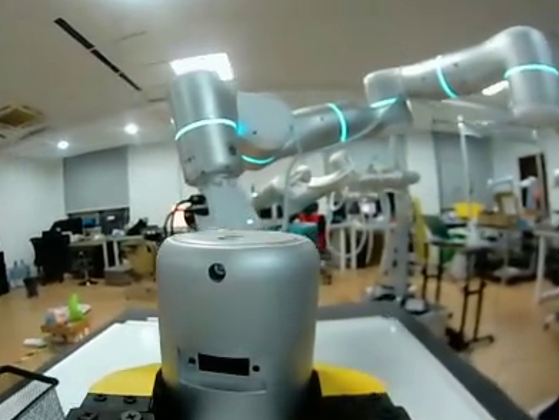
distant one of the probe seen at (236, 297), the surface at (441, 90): the surface at (441, 90)
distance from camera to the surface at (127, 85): 3.04 meters
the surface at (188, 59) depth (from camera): 2.75 meters
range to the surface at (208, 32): 2.36 meters
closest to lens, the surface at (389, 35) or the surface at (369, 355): the surface at (369, 355)
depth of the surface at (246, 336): 0.07 meters
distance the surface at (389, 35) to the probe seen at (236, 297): 3.17 meters
